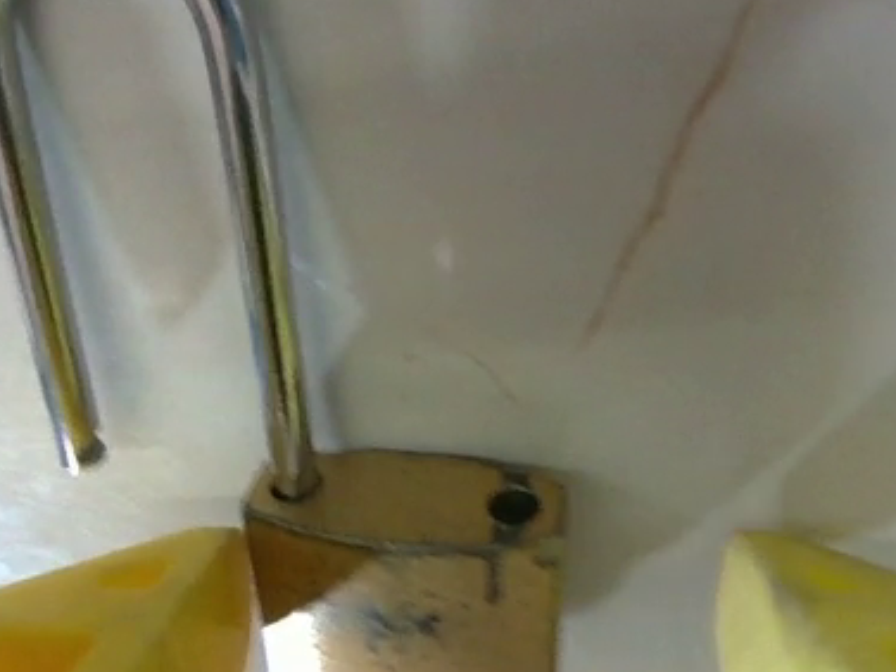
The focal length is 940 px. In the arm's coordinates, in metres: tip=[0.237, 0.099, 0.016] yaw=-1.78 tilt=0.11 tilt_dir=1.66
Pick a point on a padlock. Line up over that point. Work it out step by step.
Padlock: at (407, 568)
Where the gripper would land: (486, 575)
Offset right in the picture ≈ -0.006 m
Offset up in the picture ≈ 0.010 m
Picture right, in the arm's axes = (cos(yaw), sin(yaw)) = (cos(-1.78), sin(-1.78)) = (-0.208, -0.978)
Picture up, in the arm's axes = (-sin(yaw), cos(yaw)) = (0.978, -0.208)
Move = offset right × picture right + offset up × picture up = -0.006 × (-0.208, -0.978) + 0.010 × (0.978, -0.208) = (0.011, 0.004) m
New position = tip + move = (0.237, 0.099) + (0.011, 0.004) = (0.248, 0.103) m
Distance to move = √(0.011² + 0.004²) = 0.012 m
Lined up before the move (within 0.02 m)? 0.012 < 0.02, so yes
